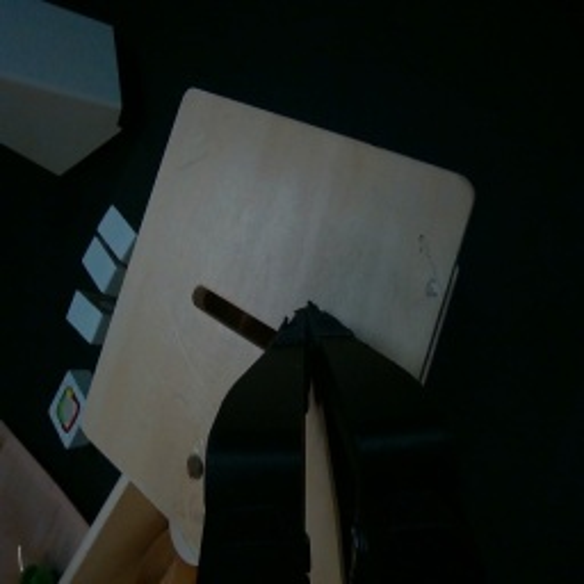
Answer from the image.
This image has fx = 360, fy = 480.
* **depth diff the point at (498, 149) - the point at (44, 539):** -83 millimeters
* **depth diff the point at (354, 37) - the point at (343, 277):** 145 millimeters
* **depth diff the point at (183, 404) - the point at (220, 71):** -173 millimeters
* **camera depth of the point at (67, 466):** 325 millimeters
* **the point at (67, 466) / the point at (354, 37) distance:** 376 millimeters
